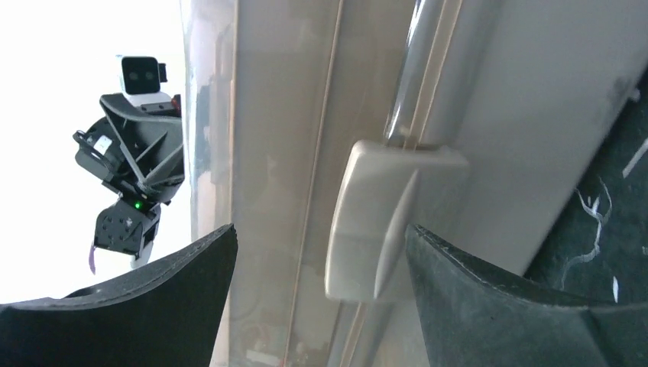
Compared with the jaws, the cream latch at column 382, row 222 is off to the right.
Depth-wise, along the approach, the cream latch at column 382, row 222 lies in front of the fingers by 0.5 centimeters.
